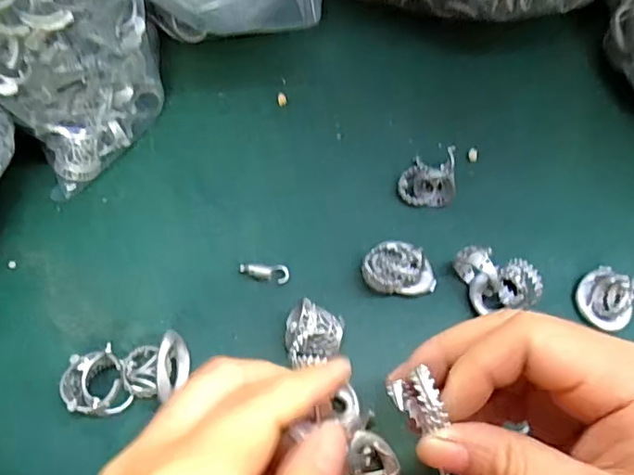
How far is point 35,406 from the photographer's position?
0.831 feet

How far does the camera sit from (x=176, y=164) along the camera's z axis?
1.040 ft

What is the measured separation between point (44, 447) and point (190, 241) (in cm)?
11.8

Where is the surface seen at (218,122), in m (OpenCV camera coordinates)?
(-0.061, -0.071, 0.334)

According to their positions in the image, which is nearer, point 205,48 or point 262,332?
point 262,332

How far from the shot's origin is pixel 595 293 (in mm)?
292

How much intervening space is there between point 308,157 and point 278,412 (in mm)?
189

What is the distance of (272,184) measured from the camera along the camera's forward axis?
12.37 inches

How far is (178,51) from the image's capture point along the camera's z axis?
0.357 metres

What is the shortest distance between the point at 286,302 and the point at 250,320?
2.1 cm

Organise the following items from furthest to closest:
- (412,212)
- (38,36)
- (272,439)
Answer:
1. (412,212)
2. (38,36)
3. (272,439)

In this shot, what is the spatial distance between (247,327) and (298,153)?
110 millimetres

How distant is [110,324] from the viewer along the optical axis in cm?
27.5

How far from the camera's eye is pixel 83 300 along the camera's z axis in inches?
10.98

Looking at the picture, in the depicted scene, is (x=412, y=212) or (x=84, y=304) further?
(x=412, y=212)

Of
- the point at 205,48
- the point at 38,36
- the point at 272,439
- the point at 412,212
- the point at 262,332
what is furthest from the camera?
the point at 205,48

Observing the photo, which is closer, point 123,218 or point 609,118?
point 123,218

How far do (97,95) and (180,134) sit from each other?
5.4cm

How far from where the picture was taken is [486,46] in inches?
14.99

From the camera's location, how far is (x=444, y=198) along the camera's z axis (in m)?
0.316

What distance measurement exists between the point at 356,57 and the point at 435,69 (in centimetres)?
5.4

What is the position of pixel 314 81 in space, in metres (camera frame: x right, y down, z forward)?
(-0.002, -0.103, 0.358)

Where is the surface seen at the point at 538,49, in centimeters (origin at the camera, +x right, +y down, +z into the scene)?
(15.8, -13.4, 38.6)
